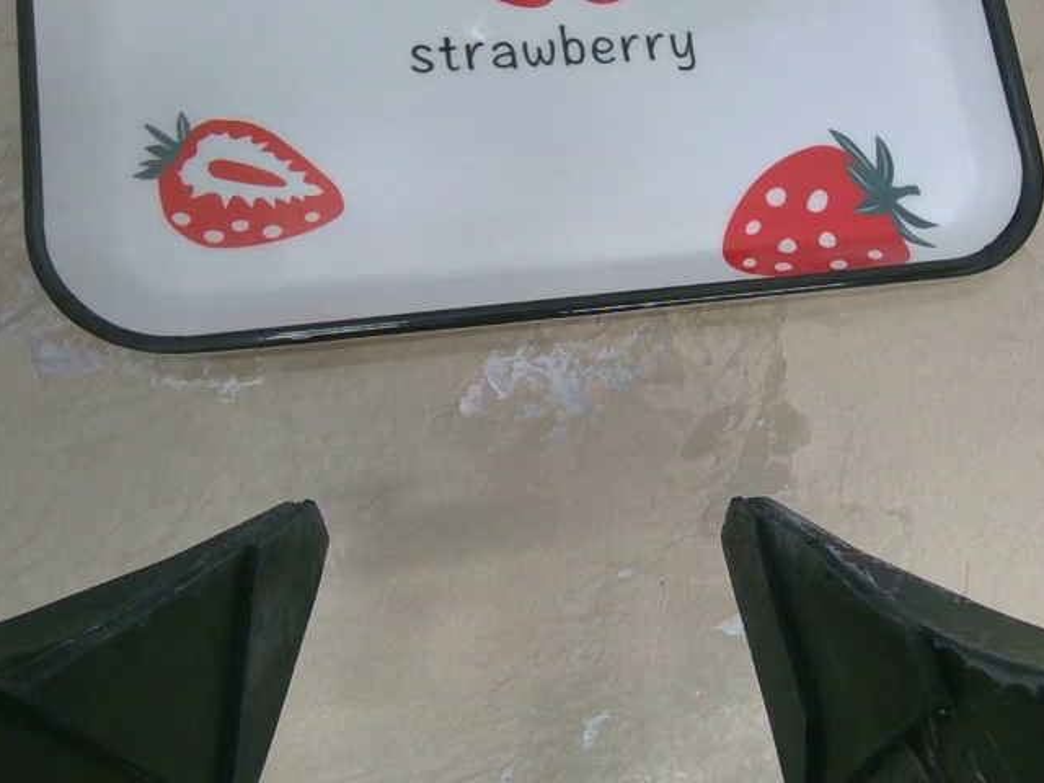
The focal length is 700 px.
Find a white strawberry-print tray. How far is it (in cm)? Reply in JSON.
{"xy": [325, 170], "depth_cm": 24.3}
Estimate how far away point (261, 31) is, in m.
0.25
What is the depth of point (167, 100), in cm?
23.9
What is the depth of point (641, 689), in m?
0.23
